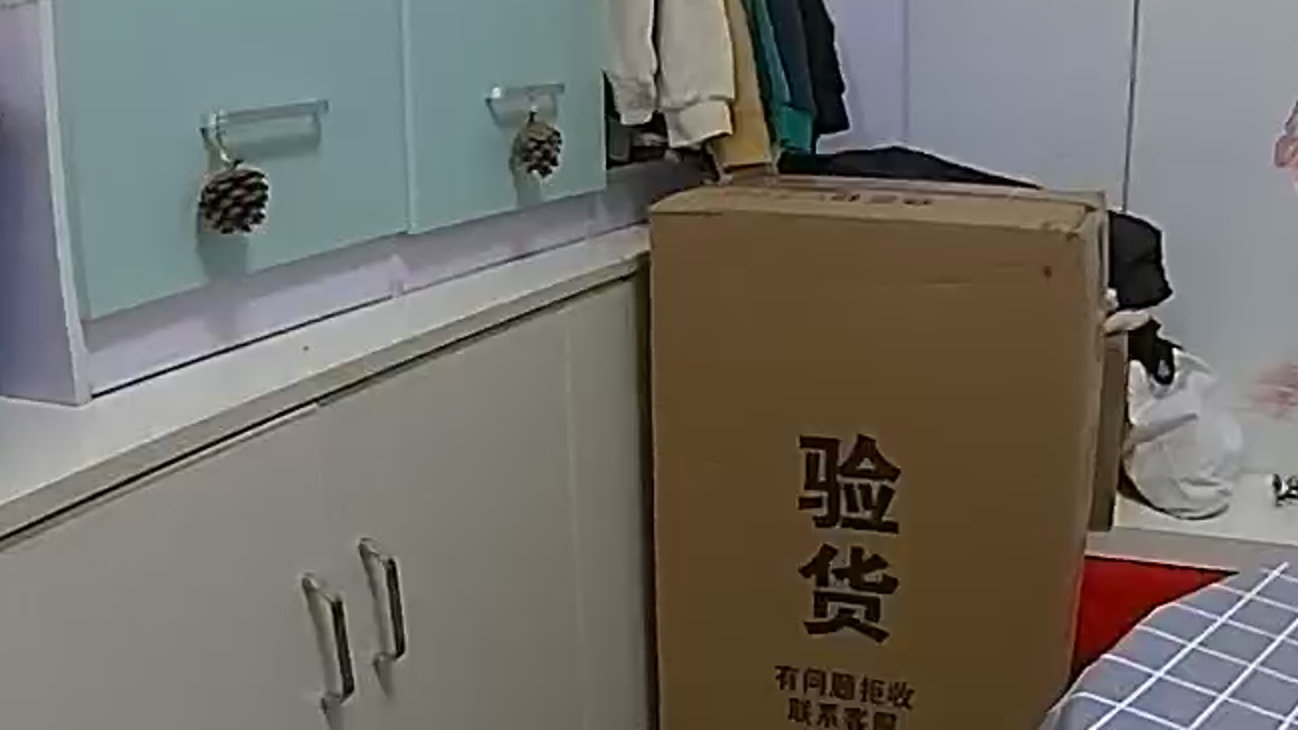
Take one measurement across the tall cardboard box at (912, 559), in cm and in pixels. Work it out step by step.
Physical size ~ 45.0 cm
Opposite edges: (657, 554), (1079, 563)
Apparent size = sqrt((1079 - 657)**2 + (563 - 554)**2) = 422 px
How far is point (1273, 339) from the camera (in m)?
1.69
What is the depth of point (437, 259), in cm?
111.0
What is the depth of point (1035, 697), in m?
1.25
